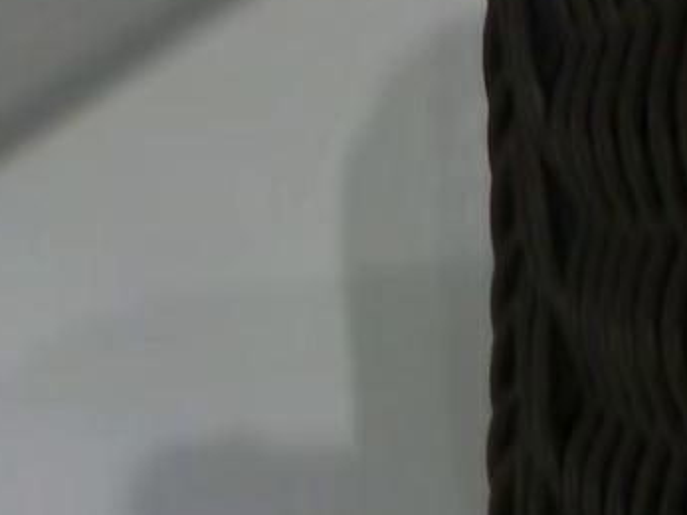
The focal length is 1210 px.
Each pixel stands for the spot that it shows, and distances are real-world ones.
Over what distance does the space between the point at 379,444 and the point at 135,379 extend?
2.72 inches

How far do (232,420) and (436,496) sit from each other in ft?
0.192

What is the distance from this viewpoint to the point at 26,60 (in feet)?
1.120

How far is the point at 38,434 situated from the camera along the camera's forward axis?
1.067 feet

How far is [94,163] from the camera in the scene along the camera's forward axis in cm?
34.4

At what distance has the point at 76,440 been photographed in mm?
325

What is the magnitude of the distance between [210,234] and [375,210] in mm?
47

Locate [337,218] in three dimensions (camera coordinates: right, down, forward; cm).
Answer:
(-0.2, -1.1, 34.1)

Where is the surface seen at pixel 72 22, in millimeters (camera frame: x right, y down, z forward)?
(-75, -65, 340)

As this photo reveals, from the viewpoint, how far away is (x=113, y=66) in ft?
1.148

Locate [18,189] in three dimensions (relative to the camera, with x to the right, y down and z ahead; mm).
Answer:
(-92, -19, 342)

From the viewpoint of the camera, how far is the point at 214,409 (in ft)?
1.074

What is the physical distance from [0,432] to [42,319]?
0.033 m

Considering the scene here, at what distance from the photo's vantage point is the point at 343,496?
12.67 inches

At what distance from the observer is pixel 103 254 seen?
0.338 metres

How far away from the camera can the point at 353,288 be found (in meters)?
0.336

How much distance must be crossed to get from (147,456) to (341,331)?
63 millimetres

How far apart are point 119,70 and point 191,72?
2.0cm
